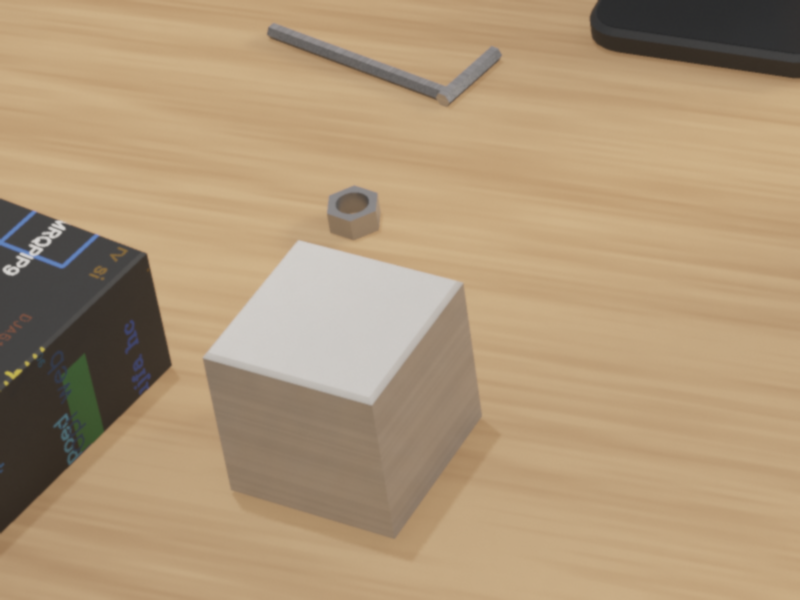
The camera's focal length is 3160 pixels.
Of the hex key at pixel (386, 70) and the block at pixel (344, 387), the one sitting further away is the hex key.
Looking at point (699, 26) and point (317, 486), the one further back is point (699, 26).
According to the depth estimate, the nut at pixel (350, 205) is 0.824 m from the camera.
